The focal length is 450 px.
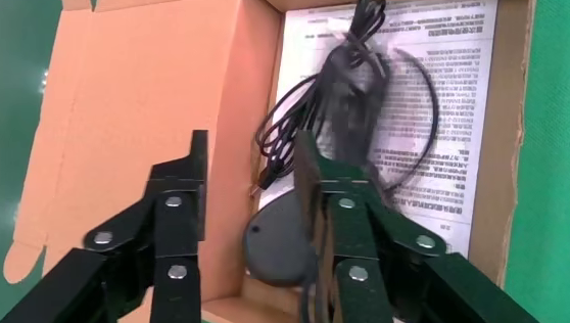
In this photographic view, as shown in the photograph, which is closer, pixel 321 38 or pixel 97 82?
pixel 321 38

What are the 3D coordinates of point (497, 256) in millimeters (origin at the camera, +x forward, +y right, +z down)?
(249, 109, 49)

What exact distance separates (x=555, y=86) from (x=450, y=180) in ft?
0.23

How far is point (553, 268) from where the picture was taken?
24.0 centimetres

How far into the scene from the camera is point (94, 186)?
14.76 inches

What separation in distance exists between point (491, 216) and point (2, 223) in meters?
0.52

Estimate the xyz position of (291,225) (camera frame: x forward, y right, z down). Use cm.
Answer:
(28.8, 0.3, 4.0)

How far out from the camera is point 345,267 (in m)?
0.10

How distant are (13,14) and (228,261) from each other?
478mm

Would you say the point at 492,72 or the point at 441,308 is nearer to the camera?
the point at 441,308

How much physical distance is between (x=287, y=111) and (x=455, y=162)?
0.355 feet

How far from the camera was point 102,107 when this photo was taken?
15.09 inches

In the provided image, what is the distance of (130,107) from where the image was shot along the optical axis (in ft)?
1.18

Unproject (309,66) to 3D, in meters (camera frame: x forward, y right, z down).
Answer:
(0.313, 0.016, -0.066)

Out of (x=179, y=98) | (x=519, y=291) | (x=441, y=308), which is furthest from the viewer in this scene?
(x=179, y=98)

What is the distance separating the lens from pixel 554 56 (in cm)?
24.6

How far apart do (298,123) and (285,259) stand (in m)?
0.09

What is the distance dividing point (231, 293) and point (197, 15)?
0.20 meters

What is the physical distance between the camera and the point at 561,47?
0.24 meters

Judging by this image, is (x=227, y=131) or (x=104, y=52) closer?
(x=227, y=131)

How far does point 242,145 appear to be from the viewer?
0.31 m

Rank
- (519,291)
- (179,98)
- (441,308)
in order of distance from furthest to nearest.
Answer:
1. (179,98)
2. (519,291)
3. (441,308)

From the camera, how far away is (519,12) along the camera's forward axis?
0.25m
